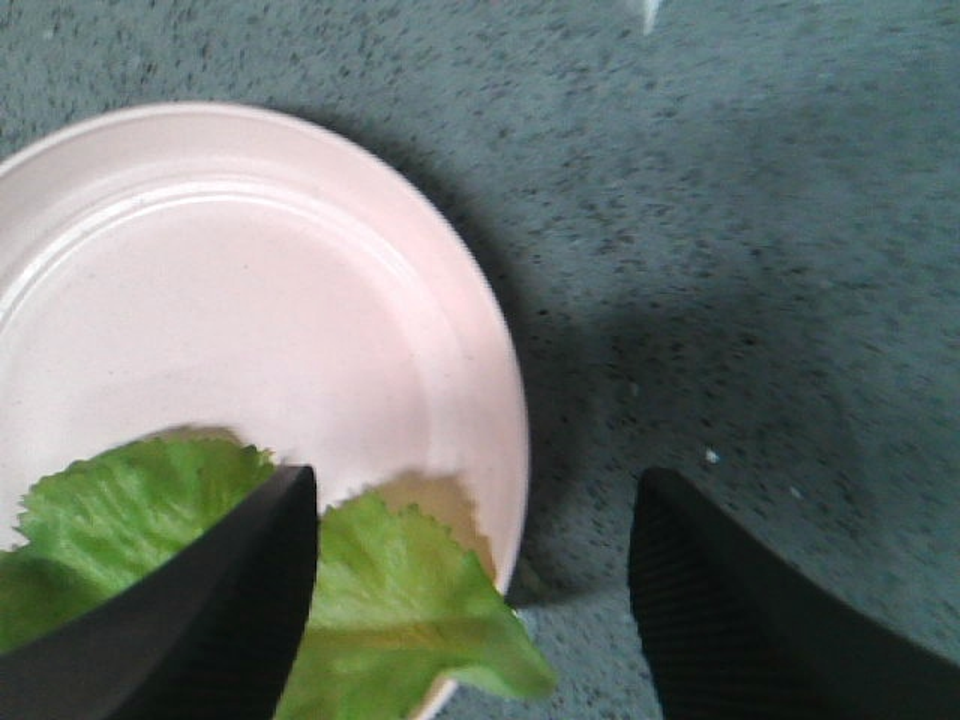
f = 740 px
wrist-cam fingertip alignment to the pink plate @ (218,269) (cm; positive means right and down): -8.2, -0.6
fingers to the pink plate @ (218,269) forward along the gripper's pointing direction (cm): 12.9
